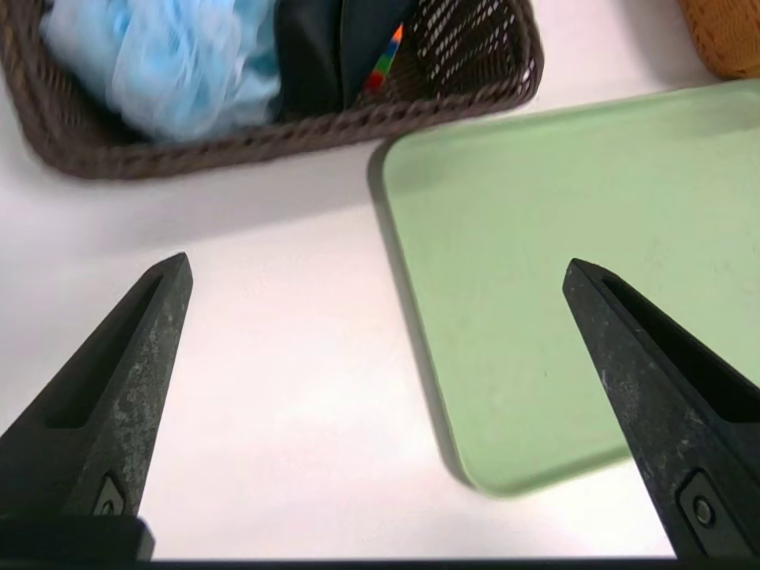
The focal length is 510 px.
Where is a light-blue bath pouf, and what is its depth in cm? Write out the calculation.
Location: (178, 63)
Edges: (70, 72), (279, 72)
Size in the image = 279 - 70 = 209 px
True size: about 11.7 cm
Depth = focal length * true size / size in the image = 510 * 11.7 / 209 = 28.6 cm
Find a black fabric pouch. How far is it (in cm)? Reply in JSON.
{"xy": [328, 47], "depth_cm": 27.8}
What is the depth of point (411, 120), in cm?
28.7
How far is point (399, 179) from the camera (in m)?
0.387
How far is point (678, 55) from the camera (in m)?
0.449
